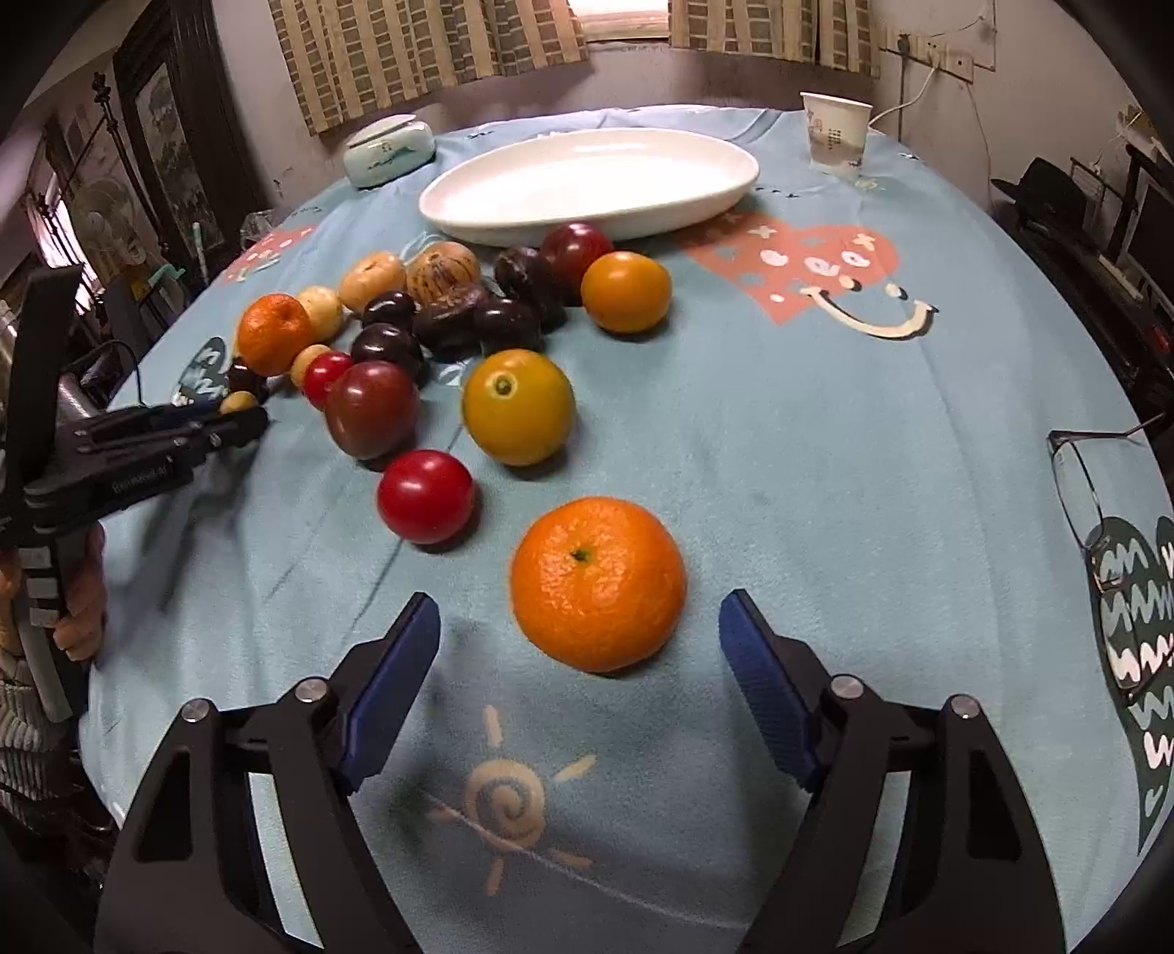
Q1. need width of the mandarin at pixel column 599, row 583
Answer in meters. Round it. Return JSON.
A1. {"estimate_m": 0.04}

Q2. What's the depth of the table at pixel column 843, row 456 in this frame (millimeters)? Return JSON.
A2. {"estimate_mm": 141}

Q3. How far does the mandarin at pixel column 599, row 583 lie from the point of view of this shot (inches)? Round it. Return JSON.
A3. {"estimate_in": 4}

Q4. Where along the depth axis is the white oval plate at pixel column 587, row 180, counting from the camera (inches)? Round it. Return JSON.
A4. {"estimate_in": 13}

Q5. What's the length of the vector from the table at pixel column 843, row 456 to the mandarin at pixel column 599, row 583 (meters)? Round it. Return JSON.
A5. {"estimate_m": 0.10}

